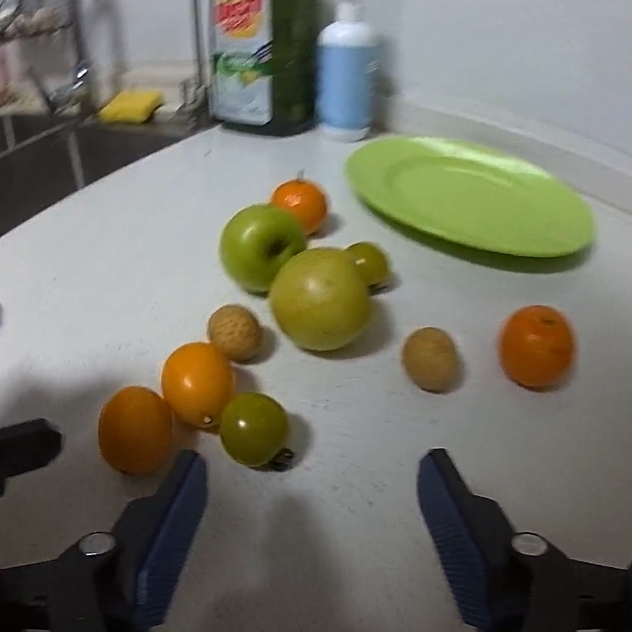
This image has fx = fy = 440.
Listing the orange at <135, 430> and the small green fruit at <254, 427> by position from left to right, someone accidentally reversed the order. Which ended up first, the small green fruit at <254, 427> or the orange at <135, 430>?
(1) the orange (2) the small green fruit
(2) the small green fruit
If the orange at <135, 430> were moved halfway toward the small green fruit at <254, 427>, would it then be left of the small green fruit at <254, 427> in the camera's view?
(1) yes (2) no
(1) yes
